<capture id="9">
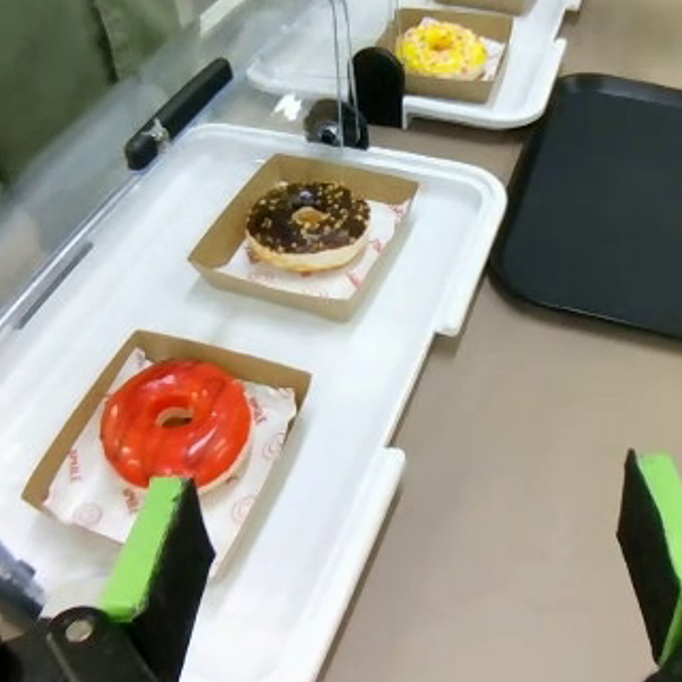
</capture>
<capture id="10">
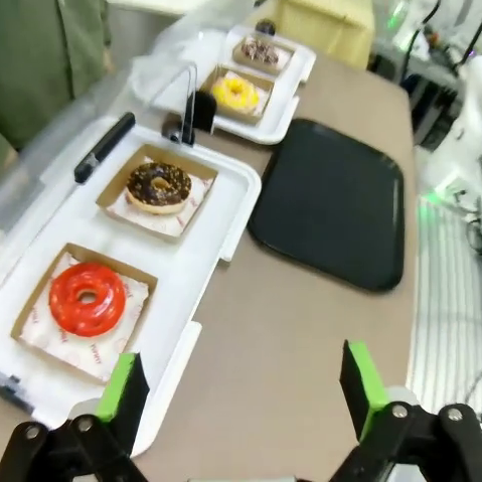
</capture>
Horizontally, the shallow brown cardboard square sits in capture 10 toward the left.
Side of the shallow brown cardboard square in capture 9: left.
